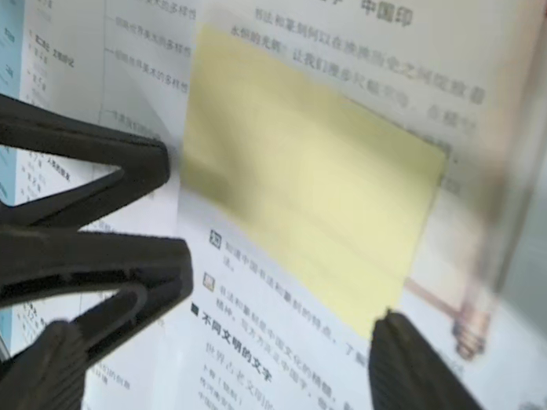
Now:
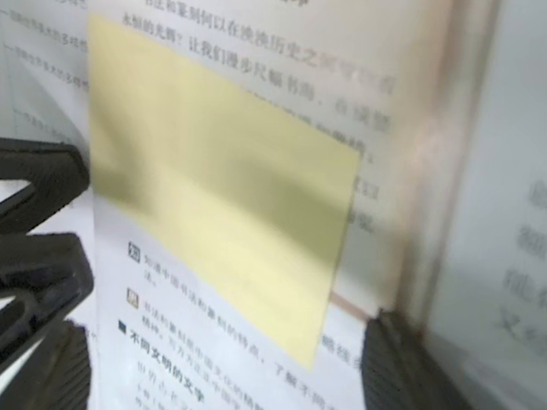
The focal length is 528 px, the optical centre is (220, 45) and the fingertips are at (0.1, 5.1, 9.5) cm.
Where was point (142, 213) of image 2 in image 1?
[228, 203]
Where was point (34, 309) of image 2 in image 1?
[144, 303]
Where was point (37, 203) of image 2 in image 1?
[125, 187]
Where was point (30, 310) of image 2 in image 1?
[141, 304]
